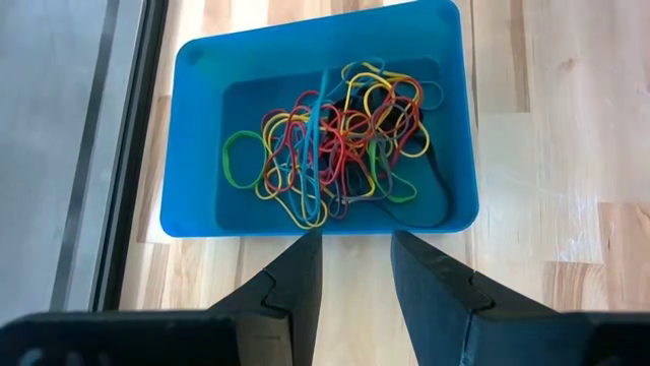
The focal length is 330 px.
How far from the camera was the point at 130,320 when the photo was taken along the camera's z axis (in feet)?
0.112

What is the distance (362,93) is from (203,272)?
0.238m

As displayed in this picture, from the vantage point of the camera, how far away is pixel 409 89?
0.314 metres

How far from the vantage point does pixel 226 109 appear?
0.367m

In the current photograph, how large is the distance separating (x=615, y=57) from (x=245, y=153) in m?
0.353

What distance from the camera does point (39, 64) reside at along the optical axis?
1698 millimetres

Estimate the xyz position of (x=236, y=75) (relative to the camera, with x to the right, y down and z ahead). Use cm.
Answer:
(-10.1, -12.2, 36.2)

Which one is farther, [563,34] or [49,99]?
[49,99]

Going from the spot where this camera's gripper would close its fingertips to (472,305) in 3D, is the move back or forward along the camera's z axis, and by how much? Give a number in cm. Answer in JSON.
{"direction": "back", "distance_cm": 5.0}

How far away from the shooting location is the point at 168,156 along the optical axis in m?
0.295

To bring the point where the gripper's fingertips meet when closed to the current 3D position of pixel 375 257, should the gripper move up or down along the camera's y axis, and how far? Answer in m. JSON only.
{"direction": "down", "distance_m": 0.046}

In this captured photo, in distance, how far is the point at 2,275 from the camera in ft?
4.869

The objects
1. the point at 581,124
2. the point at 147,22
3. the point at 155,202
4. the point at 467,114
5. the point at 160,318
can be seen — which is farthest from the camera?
the point at 147,22

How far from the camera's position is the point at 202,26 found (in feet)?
1.327

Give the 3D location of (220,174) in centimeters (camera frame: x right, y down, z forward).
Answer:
(-11.5, -1.3, 35.2)

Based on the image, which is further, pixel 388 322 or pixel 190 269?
pixel 190 269

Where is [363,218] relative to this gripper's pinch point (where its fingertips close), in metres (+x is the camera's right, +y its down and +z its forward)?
(0.022, 0.010, 0.193)

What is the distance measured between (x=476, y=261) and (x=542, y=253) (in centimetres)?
5.1

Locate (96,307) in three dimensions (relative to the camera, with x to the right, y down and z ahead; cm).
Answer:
(-24.2, 12.7, 34.1)

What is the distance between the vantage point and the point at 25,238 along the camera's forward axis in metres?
1.489

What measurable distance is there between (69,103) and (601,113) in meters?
2.036

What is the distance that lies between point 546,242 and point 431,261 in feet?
0.801

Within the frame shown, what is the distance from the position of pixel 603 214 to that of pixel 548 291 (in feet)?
0.250

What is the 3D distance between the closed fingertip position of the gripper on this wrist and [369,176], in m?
0.179

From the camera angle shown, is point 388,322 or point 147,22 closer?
point 388,322

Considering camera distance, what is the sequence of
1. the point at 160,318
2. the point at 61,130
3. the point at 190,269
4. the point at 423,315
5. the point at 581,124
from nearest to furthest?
the point at 160,318 → the point at 423,315 → the point at 581,124 → the point at 190,269 → the point at 61,130

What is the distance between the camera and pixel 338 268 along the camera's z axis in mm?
304
